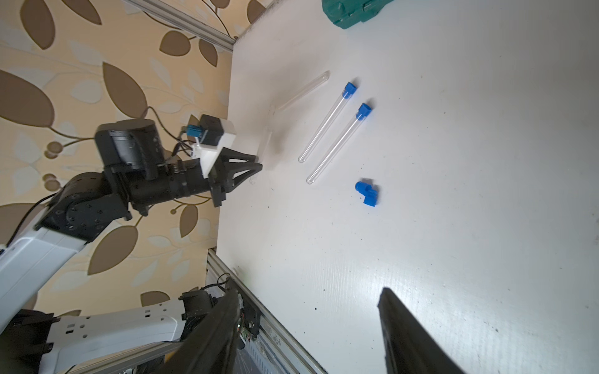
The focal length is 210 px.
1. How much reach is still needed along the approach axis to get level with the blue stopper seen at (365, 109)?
Roughly 10 inches ahead of the tips.
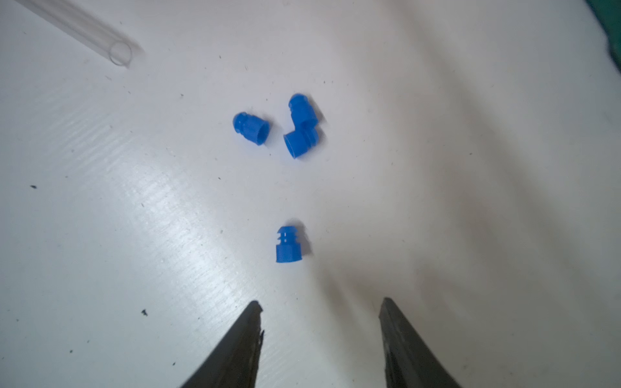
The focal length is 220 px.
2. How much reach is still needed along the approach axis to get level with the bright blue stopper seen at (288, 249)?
Roughly 2 inches ahead of the tips.
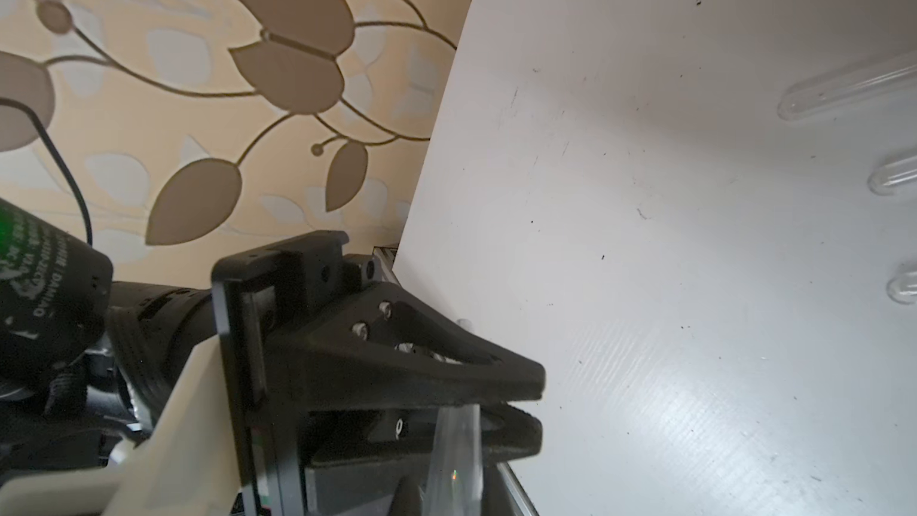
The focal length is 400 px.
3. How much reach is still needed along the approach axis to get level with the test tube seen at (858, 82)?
Roughly 6 inches ahead of the tips.
